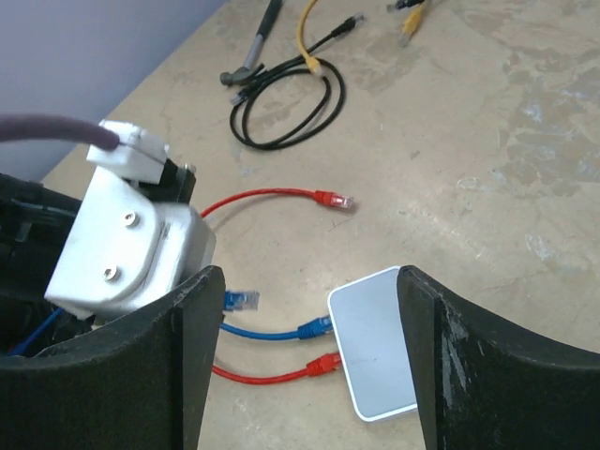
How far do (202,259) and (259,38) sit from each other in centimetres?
49.4

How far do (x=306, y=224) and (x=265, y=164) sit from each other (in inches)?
4.00

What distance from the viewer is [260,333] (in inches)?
13.97

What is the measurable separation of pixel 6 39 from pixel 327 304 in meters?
0.578

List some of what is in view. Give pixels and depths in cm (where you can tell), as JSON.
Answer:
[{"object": "black cable coil", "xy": [285, 104]}, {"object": "switch", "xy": [373, 356], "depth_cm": 29.6}]

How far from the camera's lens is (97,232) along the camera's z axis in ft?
0.468

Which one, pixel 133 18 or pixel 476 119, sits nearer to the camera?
pixel 476 119

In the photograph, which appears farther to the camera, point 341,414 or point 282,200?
point 282,200

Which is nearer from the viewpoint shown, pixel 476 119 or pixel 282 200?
pixel 476 119

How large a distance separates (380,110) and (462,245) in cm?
17.9

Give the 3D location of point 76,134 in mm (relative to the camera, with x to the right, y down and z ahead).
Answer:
(-63, -26, 117)

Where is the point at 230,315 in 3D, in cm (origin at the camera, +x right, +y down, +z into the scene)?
(-6.7, 8.7, 39.3)

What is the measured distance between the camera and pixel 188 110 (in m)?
0.576

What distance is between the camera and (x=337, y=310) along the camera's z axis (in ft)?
1.064

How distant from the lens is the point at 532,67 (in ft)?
1.239

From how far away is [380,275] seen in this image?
1.059 ft

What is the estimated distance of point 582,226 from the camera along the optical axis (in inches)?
11.66

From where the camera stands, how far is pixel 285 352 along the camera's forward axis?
1.152ft
